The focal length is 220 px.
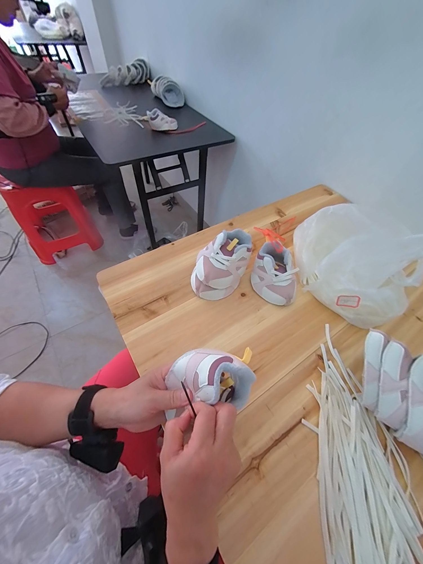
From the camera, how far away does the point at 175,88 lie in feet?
3.914

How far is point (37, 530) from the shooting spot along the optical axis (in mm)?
198

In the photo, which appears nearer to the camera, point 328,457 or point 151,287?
point 328,457

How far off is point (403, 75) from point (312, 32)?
55.4 centimetres

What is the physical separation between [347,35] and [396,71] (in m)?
0.332

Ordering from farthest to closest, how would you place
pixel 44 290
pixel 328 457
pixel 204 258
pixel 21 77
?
pixel 44 290, pixel 21 77, pixel 204 258, pixel 328 457

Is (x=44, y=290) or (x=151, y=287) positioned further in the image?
(x=44, y=290)

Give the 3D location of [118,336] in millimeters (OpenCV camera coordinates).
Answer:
(-503, 295, 1170)

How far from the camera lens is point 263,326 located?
42.9cm

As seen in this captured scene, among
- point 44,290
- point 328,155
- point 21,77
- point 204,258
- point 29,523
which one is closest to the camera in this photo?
point 29,523

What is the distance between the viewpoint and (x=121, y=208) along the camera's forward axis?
165.7 centimetres

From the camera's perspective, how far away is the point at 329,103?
1.335 m

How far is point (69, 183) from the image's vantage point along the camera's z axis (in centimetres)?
119.8

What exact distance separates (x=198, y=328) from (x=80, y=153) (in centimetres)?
137.4

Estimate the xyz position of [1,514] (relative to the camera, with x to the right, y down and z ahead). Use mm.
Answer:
(-178, 197, 183)

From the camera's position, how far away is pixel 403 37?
107.6 cm

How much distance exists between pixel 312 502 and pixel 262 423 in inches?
4.10

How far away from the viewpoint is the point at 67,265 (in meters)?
1.464

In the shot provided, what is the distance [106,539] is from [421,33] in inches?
80.16

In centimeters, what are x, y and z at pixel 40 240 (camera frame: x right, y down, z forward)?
(-107.2, -26.0, 135.1)

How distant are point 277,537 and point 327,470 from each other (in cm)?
10.4

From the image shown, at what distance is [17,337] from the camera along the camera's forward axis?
1161 millimetres
